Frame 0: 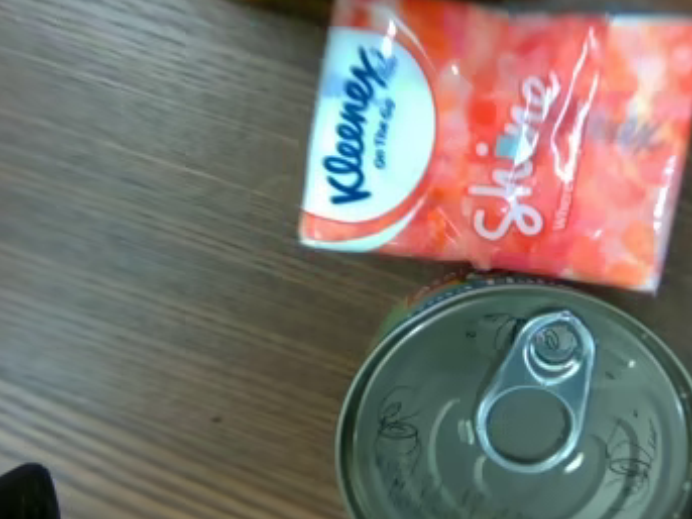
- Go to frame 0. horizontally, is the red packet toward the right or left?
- right
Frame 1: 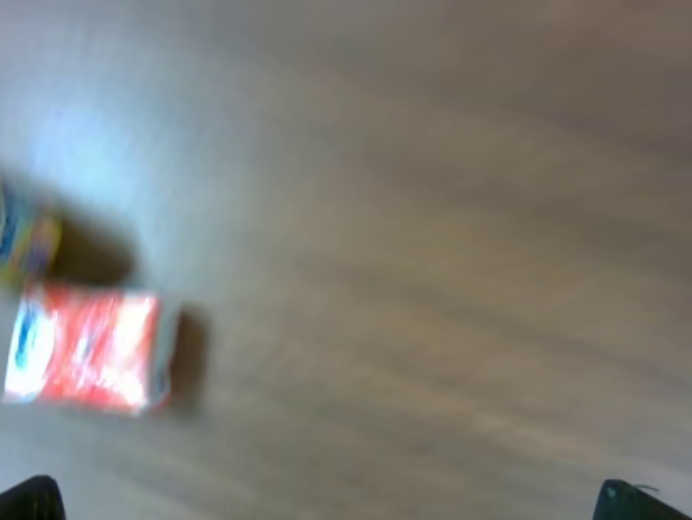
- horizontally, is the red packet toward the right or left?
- left
